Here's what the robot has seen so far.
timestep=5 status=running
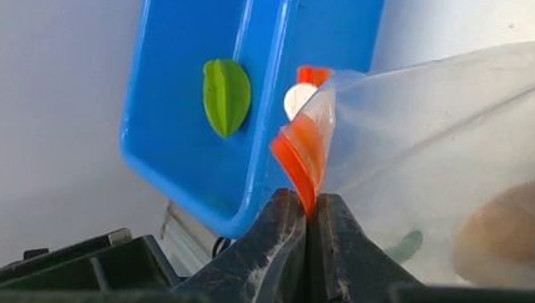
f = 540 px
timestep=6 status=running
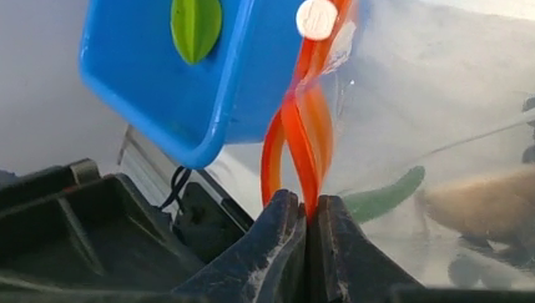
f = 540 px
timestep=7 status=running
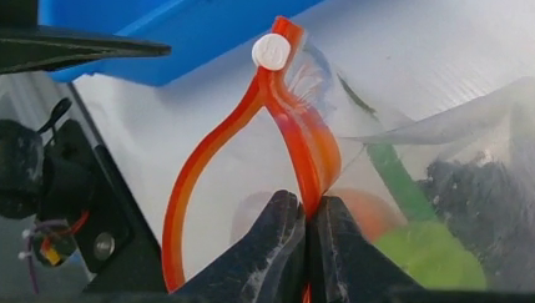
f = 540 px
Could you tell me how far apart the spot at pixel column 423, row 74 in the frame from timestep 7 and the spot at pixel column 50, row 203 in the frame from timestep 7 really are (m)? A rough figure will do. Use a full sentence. The spot at pixel column 50, row 203 in the frame from timestep 7 lies at a distance from the spot at pixel column 423, row 74 in the frame from timestep 7 of about 0.41 m.
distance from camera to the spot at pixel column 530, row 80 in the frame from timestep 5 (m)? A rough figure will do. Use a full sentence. In camera coordinates, the spot at pixel column 530, row 80 in the frame from timestep 5 has a depth of 0.36 m.
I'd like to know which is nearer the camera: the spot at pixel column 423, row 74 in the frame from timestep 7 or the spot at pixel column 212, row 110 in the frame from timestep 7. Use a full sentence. In the comparison between the spot at pixel column 423, row 74 in the frame from timestep 7 and the spot at pixel column 212, row 110 in the frame from timestep 7, the closer to the camera is the spot at pixel column 423, row 74 in the frame from timestep 7.
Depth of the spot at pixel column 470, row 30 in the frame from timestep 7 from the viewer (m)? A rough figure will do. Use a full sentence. The distance from the camera to the spot at pixel column 470, row 30 in the frame from timestep 7 comes out to 0.45 m.
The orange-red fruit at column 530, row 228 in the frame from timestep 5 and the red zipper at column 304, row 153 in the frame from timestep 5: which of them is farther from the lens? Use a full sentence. Between the orange-red fruit at column 530, row 228 in the frame from timestep 5 and the red zipper at column 304, row 153 in the frame from timestep 5, the object deeper in the scene is the orange-red fruit.
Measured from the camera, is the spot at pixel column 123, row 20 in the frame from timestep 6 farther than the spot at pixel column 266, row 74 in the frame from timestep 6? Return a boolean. True
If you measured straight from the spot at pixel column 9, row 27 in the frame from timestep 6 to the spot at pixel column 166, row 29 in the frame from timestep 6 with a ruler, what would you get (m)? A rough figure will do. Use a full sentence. Between the spot at pixel column 9, row 27 in the frame from timestep 6 and the spot at pixel column 166, row 29 in the frame from timestep 6, the distance is 0.19 m.
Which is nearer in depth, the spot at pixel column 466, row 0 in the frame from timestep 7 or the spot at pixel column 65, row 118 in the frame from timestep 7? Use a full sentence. Of the spot at pixel column 466, row 0 in the frame from timestep 7 and the spot at pixel column 65, row 118 in the frame from timestep 7, the one in front from the camera's view is the spot at pixel column 466, row 0 in the frame from timestep 7.
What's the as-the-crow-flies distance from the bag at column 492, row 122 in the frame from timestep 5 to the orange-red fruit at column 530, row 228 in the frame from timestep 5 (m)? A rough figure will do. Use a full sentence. The distance of the bag at column 492, row 122 in the frame from timestep 5 from the orange-red fruit at column 530, row 228 in the frame from timestep 5 is about 0.08 m.
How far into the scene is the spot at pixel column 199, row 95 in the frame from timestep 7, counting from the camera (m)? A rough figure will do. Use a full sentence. The spot at pixel column 199, row 95 in the frame from timestep 7 is at a depth of 0.60 m.
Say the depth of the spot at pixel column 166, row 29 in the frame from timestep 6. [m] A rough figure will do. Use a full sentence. In camera coordinates, the spot at pixel column 166, row 29 in the frame from timestep 6 has a depth of 0.64 m.
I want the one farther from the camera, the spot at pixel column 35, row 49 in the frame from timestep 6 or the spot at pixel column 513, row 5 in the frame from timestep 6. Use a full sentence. Ranking the spot at pixel column 35, row 49 in the frame from timestep 6 and the spot at pixel column 513, row 5 in the frame from timestep 6 by depth, the farther comes out as the spot at pixel column 35, row 49 in the frame from timestep 6.
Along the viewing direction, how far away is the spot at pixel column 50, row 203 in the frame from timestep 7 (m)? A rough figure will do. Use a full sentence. The z-distance from the camera to the spot at pixel column 50, row 203 in the frame from timestep 7 is 0.60 m.
